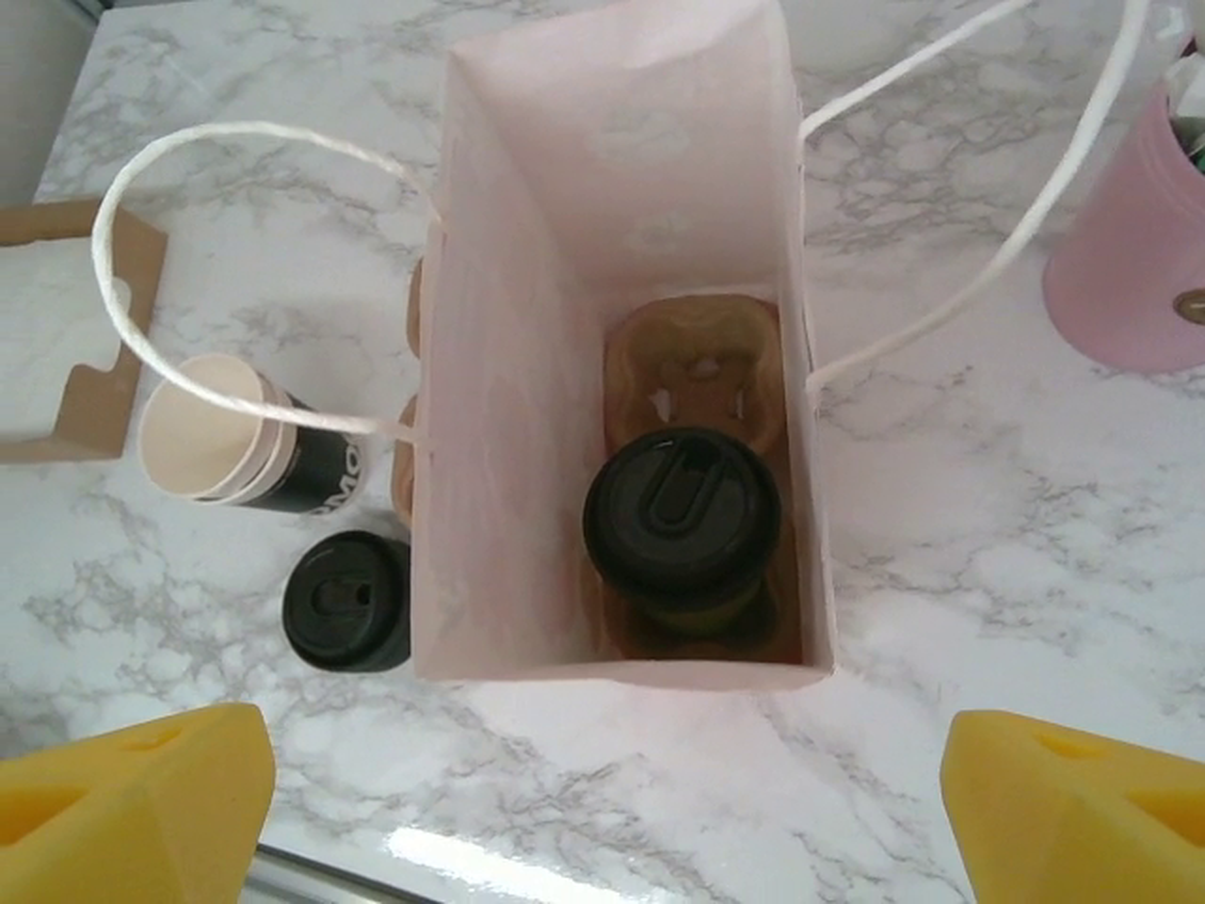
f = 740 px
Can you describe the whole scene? An open, pale pinkish bag with white rope handles stands on a white marble-patterned surface, with a black-lidded cup in a brown carrier inside it. To its left are stacked paper cups, black lids and a brown cardboard piece, and to its right is a pink container. Two yellow gripper fingers show at the bottom corners.
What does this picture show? An open paper bag with rope handles stands on a marble-patterned surface, holding a black-lidded cup in a brown pulp carrier.
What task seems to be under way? Packing or unpacking takeout drinks
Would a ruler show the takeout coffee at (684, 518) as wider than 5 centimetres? Yes.
